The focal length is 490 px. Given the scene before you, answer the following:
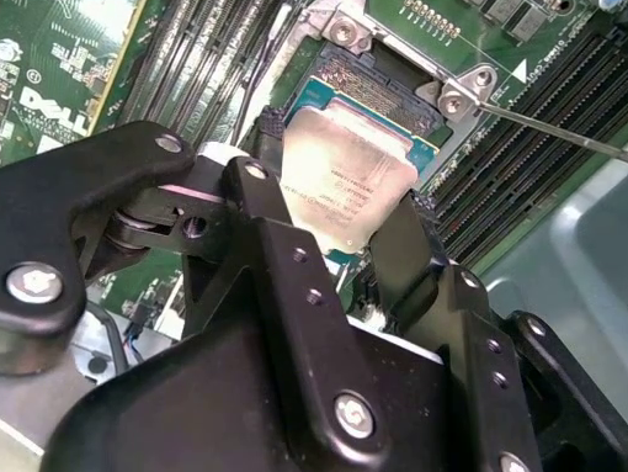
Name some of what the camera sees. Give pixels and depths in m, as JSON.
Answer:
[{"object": "open socket", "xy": [382, 80], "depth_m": 0.170}, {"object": "cpu", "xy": [351, 166], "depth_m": 0.145}]

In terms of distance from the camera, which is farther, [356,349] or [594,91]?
[594,91]

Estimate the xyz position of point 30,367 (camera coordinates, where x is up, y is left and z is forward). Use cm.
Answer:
(-1.7, 3.6, 6.1)

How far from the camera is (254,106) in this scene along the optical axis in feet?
0.58

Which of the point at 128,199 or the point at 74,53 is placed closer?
the point at 128,199

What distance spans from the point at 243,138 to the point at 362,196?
0.195 feet

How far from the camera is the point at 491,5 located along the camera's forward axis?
0.499ft

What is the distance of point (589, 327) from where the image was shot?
0.17 metres

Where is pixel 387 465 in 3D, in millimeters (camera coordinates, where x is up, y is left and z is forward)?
(-31, -10, 68)

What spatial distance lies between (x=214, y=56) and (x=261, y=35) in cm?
1.8

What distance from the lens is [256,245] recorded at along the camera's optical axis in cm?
8.6

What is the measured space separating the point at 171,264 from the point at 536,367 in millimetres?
166

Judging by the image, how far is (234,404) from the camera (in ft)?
0.21

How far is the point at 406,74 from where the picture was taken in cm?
17.0

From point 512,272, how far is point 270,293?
16.2 centimetres

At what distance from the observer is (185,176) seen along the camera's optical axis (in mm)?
104

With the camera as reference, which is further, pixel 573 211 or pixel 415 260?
pixel 573 211

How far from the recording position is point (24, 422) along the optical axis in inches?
2.24
